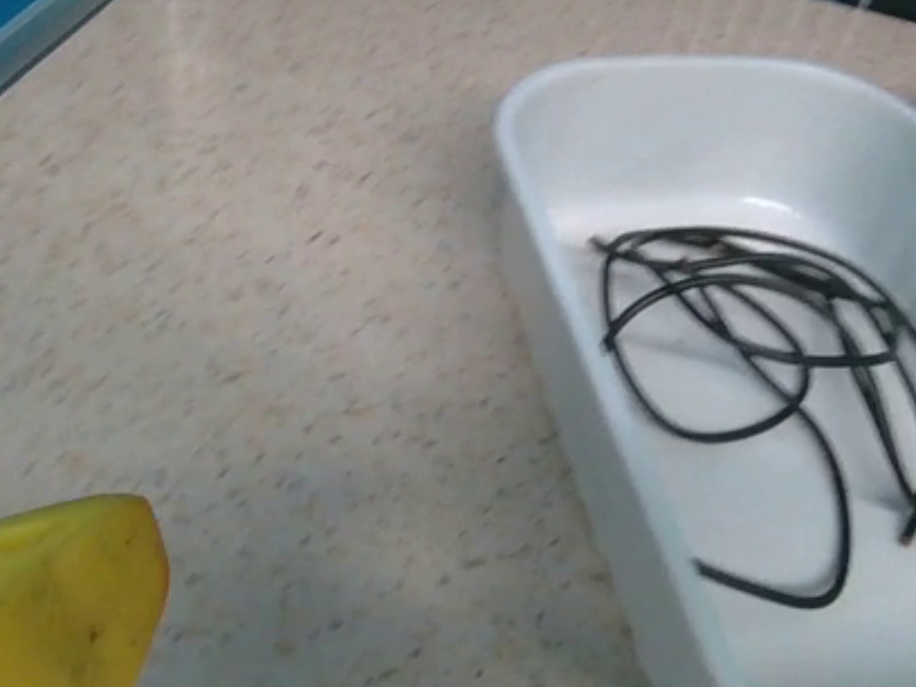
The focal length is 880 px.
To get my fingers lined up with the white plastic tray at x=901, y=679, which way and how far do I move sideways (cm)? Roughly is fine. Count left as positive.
-8
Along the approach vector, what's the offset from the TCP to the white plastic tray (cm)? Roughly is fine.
8
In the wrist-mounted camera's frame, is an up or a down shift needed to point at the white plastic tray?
down
